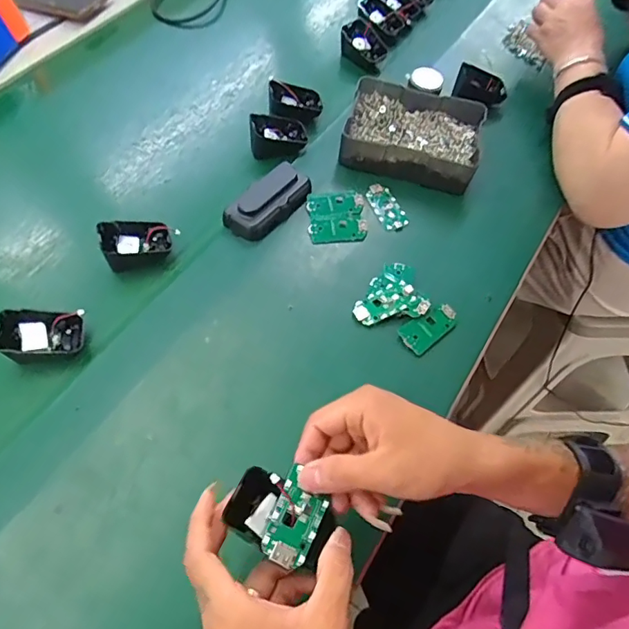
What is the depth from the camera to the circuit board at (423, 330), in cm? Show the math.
Edges: (404, 346), (452, 308)
Real size parallel to the image plane ~ 6.1 cm
Size in pixels = sqrt((452 - 404)**2 + (346 - 308)**2) = 61 px
Focal length ~ 490 px
Distance = focal length * real size / size in pixels = 490 * 6.1 / 61 = 49.0 cm
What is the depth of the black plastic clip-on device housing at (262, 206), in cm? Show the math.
Edges: (234, 234), (299, 173)
Real size parallel to the image plane ~ 9.9 cm
Size in pixels = sqrt((299 - 234)**2 + (234 - 173)**2) = 89 px
Distance = focal length * real size / size in pixels = 490 * 9.9 / 89 = 54.5 cm
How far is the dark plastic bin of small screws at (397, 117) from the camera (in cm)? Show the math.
Edges: (344, 124), (479, 157)
Real size parallel to the image plane ~ 16.8 cm
Size in pixels = sqrt((479 - 344)**2 + (157 - 124)**2) = 139 px
Distance = focal length * real size / size in pixels = 490 * 16.8 / 139 = 59.2 cm
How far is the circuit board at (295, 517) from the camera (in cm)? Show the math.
Edges: (302, 465), (270, 562)
Real size parallel to the image plane ~ 6.5 cm
Size in pixels = sqrt((302 - 270)**2 + (562 - 465)**2) = 102 px
Distance = focal length * real size / size in pixels = 490 * 6.5 / 102 = 31.2 cm
